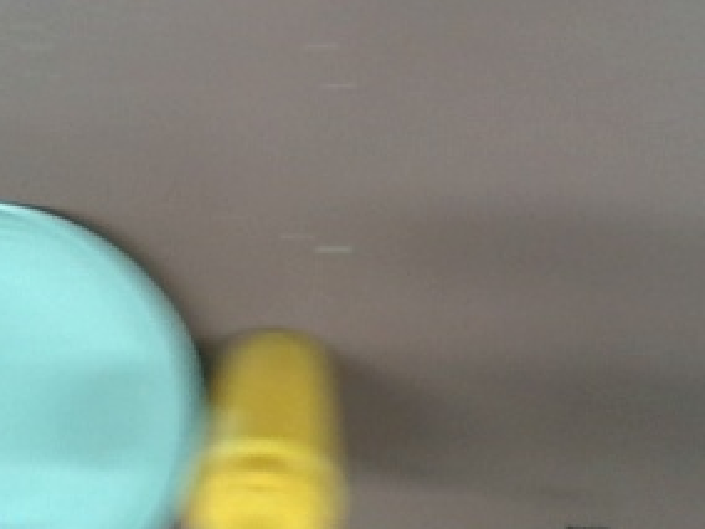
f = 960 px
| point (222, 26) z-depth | 0.434 metres |
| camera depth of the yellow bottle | 0.335 metres |
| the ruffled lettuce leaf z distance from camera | not in view |
